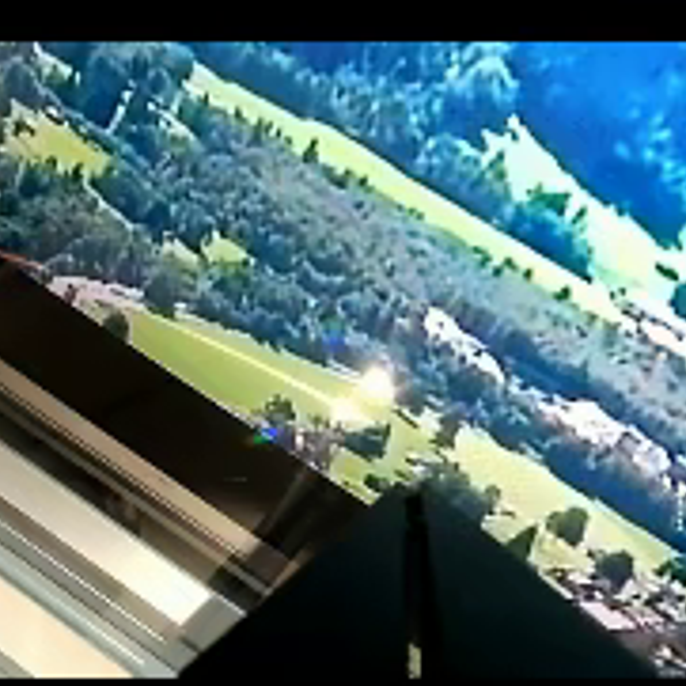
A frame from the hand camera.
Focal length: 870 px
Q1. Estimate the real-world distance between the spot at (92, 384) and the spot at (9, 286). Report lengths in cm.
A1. 4.0 cm

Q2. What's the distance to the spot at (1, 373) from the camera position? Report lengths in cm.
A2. 28.2 cm

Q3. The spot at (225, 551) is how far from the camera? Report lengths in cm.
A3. 27.9 cm

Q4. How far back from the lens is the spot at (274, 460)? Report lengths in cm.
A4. 26.2 cm

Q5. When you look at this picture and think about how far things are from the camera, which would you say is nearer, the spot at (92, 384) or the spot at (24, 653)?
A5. the spot at (92, 384)

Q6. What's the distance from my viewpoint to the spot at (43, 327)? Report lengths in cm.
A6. 27.1 cm

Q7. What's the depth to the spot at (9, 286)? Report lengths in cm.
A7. 26.9 cm

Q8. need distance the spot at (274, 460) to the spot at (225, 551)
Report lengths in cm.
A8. 4.1 cm

